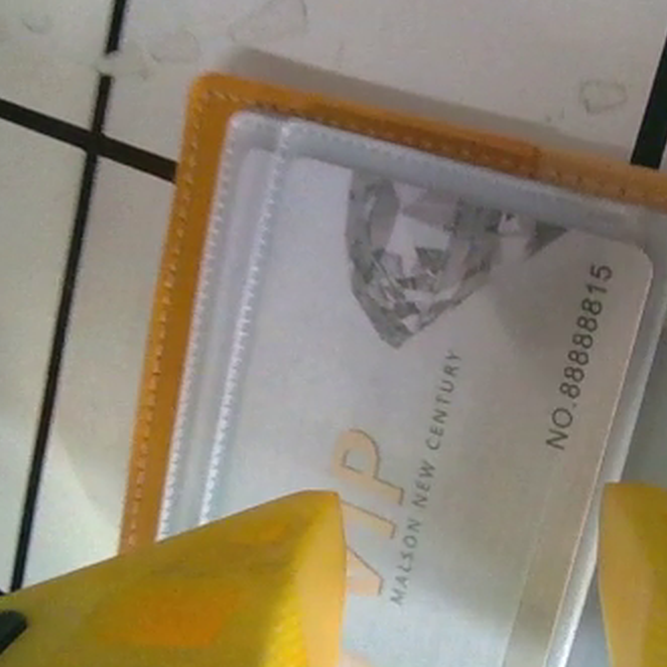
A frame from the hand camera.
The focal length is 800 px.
Operator: If the hand sits mid-frame, which side of it, right or left, has less room to spare because of the orange wallet at (190, 351)?
Robot: left
Operator: A list of the two items meant to run from right to left was accidentally written left to right. Which item heads that mistaken list, the silver card at (474, 393) or the orange wallet at (190, 351)?
Robot: the orange wallet
